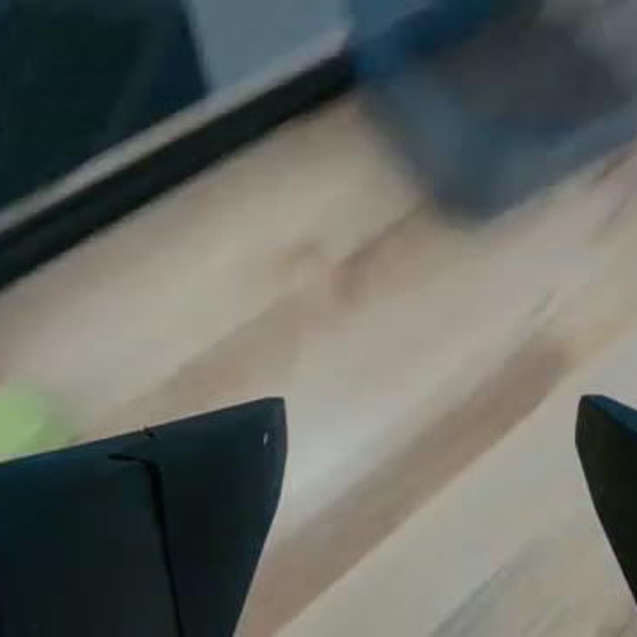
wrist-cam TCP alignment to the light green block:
left: 17.3 centimetres, down: 7.2 centimetres
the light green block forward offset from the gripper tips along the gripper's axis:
12.2 centimetres
